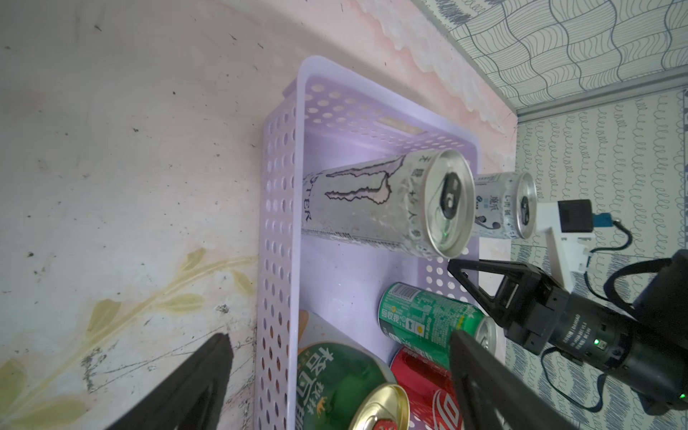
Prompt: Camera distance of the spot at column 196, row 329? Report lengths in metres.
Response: 0.184 m

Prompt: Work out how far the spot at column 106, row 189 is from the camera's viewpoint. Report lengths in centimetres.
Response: 15.3 cm

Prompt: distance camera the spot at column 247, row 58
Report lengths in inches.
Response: 8.1 in

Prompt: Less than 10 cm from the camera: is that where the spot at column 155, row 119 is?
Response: no

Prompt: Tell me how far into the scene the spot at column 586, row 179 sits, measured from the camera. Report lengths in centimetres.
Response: 57.7 cm

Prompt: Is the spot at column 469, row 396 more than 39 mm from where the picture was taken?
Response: yes

